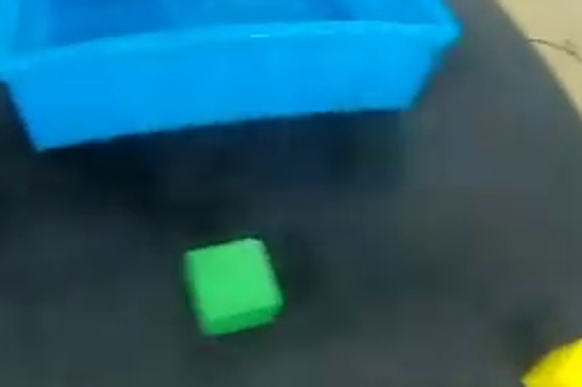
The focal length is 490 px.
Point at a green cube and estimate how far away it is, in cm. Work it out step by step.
Position in the image: (230, 283)
Endpoints: (190, 299), (274, 274)
Apparent span = √((274 − 190)² + (299 − 274)²) = 88 px
Real span ≈ 3.5 cm
Distance = focal length × real span ÷ apparent span = 490 × 3.5 ÷ 88 = 19.5 cm
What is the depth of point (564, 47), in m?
1.540
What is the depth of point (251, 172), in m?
0.247
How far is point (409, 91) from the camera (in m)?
0.269
